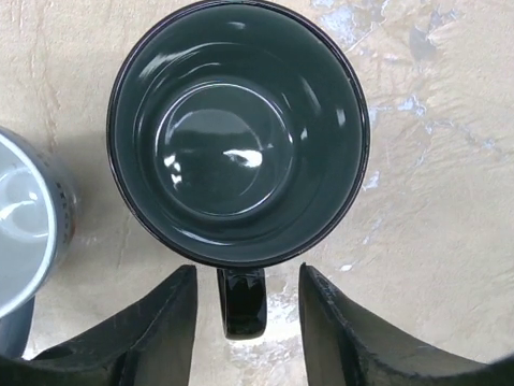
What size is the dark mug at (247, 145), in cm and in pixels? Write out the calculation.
Real size ~ 9.0 cm
Opposite edges: (156, 24), (319, 240)
Apparent size = sqrt((319 - 156)**2 + (240 - 24)**2) = 271 px
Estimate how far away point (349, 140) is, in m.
0.153
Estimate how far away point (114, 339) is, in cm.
8.3
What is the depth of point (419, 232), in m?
0.251
